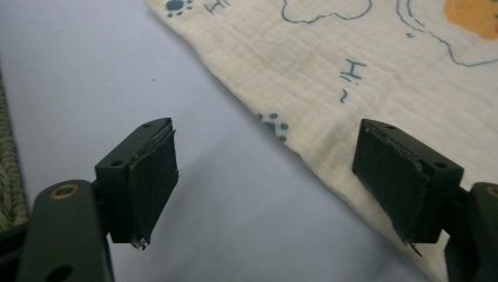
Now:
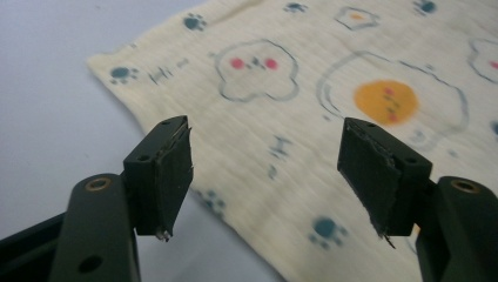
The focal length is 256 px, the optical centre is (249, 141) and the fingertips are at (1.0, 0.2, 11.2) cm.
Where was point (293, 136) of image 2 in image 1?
[367, 58]
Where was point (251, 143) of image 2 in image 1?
[318, 67]
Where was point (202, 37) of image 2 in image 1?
out of view
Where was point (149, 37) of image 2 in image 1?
out of view
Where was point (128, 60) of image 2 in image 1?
out of view
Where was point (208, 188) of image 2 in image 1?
[270, 111]
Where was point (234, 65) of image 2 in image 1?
out of view
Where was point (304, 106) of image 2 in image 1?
[381, 23]
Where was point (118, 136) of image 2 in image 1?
[178, 66]
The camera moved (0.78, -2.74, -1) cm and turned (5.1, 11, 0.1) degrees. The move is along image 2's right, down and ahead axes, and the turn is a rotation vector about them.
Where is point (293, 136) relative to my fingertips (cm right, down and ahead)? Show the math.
In image 1: (367, 58)
Lens distortion: small
With the camera's turn undone = (367, 58) rotated by (-5.1, -11, -0.1) degrees = (310, 87)
Disparity in y = 87 - 136 = -49 px
Pixels from centre = 87 - 141 = -54 px
Depth = (focal length * move down - pixels from centre * move ahead) / disparity = (256 * (-2.74) - (-54) * (-1)) / (-49) = (-701.44 - 54) / (-49) = -755.44 / (-49) = 15.4 cm
Right of the camera = (x - centre x) * depth / focal length = (293 - 249) * 15.4 / 256 = 2.6 cm
Down from the camera = (y - centre y) * depth / focal length = (136 - 141) * 15.4 / 256 = -0.3 cm
From the fingertips = (right, down, depth) - fingertips = (2.6, -0.3, 15.4) - (1.0, 0.2, 11.2) = (1.6, -0.5, 4.2) cm
If I closed now, would that point be between the fingertips? no
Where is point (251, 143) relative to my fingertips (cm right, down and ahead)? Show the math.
In image 1: (318, 67)
Lens distortion: small
With the camera's turn undone = (318, 67) rotated by (-5.1, -11, -0.1) degrees = (266, 93)
Disparity in y = 93 - 143 = -50 px
Pixels from centre = 93 - 141 = -48 px
Depth = (focal length * move down - pixels from centre * move ahead) / disparity = (256 * (-2.74) - (-48) * (-1)) / (-50) = (-701.44 - 48) / (-50) = -749.44 / (-50) = 15.0 cm
Right of the camera = (x - centre x) * depth / focal length = (251 - 249) * 15.0 / 256 = 0.1 cm
Down from the camera = (y - centre y) * depth / focal length = (143 - 141) * 15.0 / 256 = 0.1 cm
From the fingertips = (right, down, depth) - fingertips = (0.1, 0.1, 15.0) - (1.0, 0.2, 11.2) = (-0.9, -0.1, 3.8) cm
If I closed now, would that point be between the fingertips? no
